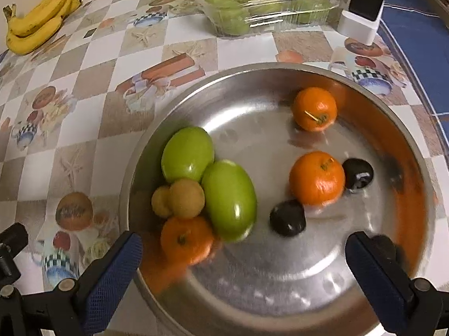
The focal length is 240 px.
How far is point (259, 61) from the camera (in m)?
0.242
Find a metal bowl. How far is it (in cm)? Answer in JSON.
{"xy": [273, 301], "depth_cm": 15.6}
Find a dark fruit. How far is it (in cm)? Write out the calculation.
Position in the image: (288, 221)
Edge pixels: (284, 201), (291, 237)
Apparent size = √((291 − 284)² + (237 − 201)²) = 37 px
Actual size ≈ 2.5 cm
Depth = focal length × actual size / apparent size = 240 × 2.5 / 37 = 16.2 cm
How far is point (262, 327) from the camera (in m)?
0.144
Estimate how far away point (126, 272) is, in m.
0.085
